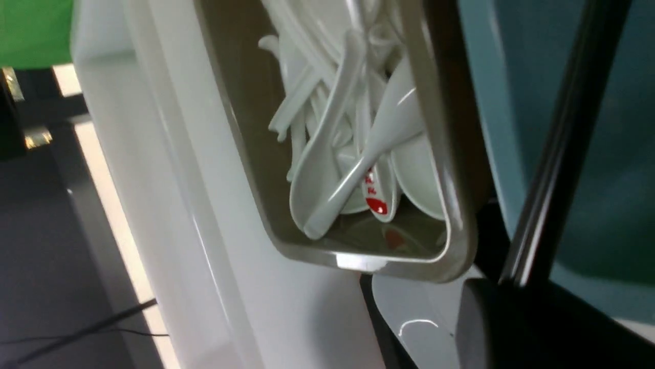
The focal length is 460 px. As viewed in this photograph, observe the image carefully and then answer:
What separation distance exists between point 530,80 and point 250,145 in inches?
9.81

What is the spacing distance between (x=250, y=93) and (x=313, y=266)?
0.167 m

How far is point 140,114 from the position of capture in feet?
2.226

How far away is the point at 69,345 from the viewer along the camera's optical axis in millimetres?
1249

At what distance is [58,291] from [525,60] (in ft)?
4.509

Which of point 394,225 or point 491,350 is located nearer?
point 491,350

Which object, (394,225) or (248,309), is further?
(248,309)

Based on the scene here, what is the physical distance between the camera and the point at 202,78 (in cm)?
36.6

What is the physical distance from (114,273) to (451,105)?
1.307m

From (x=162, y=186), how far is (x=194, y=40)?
38.4 cm

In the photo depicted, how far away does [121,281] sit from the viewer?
4.280ft

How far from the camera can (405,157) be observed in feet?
0.888

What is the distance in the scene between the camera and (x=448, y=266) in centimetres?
21.5

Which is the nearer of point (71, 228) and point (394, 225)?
point (394, 225)

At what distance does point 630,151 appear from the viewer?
18.9 centimetres

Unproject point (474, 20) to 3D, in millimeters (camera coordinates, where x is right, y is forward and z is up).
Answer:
(48, 163, 60)

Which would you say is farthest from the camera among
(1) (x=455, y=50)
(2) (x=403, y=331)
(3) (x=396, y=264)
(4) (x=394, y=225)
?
(2) (x=403, y=331)

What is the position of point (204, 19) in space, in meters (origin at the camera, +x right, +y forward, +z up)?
(-0.099, 0.351, 0.130)

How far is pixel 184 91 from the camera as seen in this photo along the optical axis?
361mm

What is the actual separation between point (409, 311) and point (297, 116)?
0.181 meters

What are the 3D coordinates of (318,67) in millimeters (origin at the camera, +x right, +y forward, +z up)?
(-11, 282, 76)

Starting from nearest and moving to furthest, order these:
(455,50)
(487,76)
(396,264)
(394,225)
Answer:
(487,76) < (455,50) < (396,264) < (394,225)

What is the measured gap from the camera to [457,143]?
0.203 m
